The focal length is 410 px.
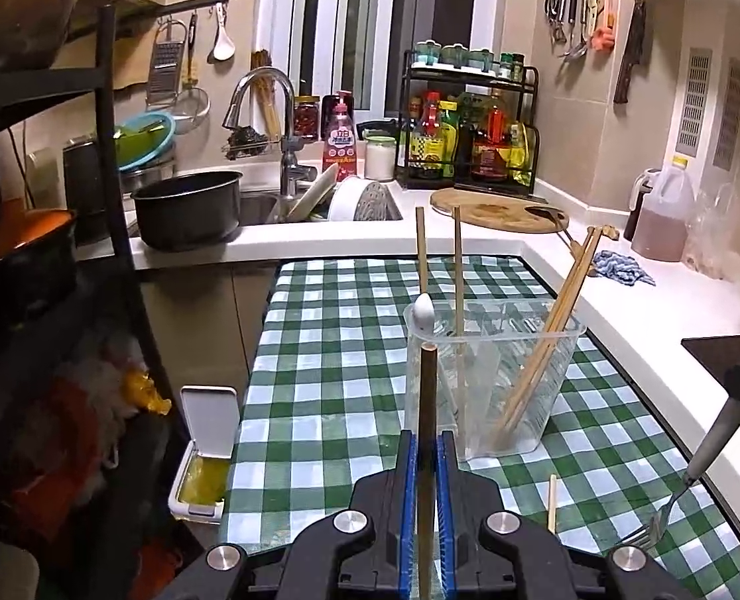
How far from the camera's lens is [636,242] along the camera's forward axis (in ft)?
2.556

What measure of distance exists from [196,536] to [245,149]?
989 millimetres

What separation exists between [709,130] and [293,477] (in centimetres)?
106.7

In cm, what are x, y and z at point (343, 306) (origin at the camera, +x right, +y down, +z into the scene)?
(-4.1, 0.9, 63.9)

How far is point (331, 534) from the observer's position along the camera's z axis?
0.067 m

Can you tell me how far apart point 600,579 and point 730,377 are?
0.156 meters

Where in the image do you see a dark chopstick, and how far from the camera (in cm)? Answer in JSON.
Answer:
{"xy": [426, 413], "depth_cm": 11.8}

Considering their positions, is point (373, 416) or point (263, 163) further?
point (263, 163)

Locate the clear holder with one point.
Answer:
(493, 373)

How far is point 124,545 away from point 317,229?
2.372 feet

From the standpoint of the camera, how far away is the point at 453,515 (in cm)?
7.4

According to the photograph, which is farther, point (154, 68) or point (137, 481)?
point (154, 68)

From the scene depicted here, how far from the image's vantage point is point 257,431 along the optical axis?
0.405 m

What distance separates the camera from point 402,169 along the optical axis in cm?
115.8

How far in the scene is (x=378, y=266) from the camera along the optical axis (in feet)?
2.524

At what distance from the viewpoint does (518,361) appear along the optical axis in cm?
31.5

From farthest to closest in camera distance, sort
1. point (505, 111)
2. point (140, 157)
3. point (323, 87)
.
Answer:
point (323, 87) → point (505, 111) → point (140, 157)

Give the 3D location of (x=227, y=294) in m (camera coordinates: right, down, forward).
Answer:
(-0.294, -0.016, 0.802)

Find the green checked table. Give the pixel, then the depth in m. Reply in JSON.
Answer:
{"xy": [321, 373], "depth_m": 0.494}

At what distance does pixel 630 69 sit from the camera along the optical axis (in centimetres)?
69.5
